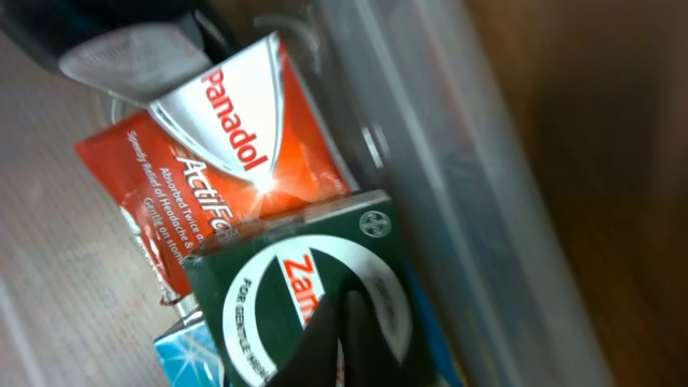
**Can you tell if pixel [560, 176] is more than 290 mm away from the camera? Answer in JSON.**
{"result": false}

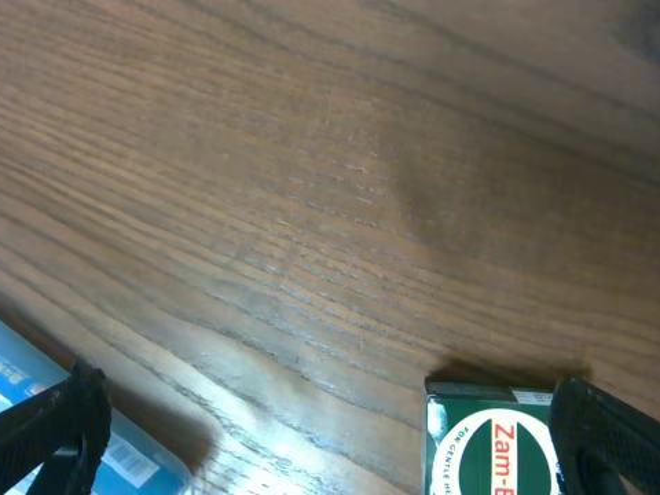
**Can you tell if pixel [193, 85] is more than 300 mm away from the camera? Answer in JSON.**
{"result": false}

